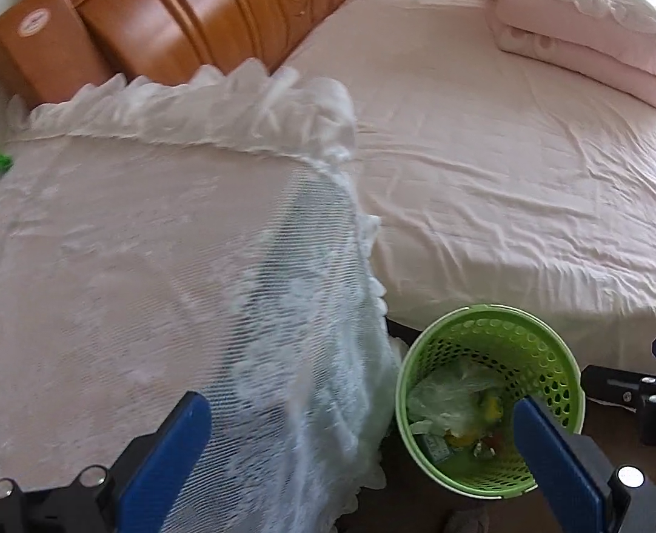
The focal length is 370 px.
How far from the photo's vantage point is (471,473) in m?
0.560

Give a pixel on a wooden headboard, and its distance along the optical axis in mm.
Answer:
[198, 8], 586 mm

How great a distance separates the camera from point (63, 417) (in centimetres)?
17.9

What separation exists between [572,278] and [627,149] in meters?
0.513

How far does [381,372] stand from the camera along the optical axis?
1.474 feet

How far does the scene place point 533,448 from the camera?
0.279ft

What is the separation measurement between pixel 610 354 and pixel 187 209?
26.32 inches

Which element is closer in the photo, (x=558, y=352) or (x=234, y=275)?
(x=234, y=275)

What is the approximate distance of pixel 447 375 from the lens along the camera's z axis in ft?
2.035

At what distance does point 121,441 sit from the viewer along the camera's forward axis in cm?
16.9

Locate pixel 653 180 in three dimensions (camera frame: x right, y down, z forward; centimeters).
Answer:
(77.9, -23.4, 63.3)

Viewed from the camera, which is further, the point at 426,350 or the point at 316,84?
the point at 426,350

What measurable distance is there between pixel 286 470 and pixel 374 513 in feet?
2.439

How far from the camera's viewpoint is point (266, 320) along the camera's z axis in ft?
0.698

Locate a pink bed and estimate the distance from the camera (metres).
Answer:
(550, 165), 0.663 metres

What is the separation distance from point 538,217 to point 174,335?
621mm

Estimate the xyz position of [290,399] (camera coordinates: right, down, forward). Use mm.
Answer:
(-23, 78, 211)

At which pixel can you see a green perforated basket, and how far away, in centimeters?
[550, 353], 46.2 centimeters

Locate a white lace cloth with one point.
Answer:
[125,292]

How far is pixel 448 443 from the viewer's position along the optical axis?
23.16 inches

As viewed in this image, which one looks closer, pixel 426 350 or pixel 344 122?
pixel 344 122
